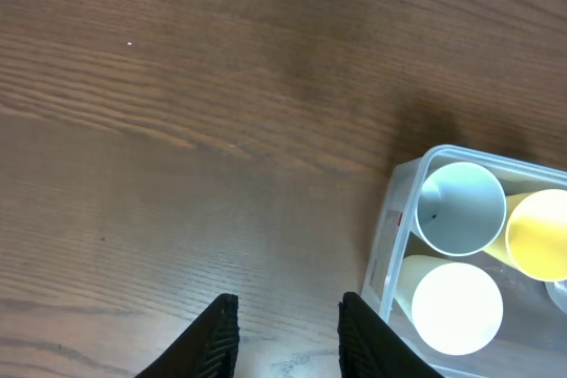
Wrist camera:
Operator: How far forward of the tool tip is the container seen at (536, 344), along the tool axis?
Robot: 19.2 centimetres
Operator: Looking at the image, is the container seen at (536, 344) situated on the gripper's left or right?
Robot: right
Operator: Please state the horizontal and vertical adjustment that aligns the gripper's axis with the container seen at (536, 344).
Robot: right by 28.6 centimetres / down by 25.0 centimetres
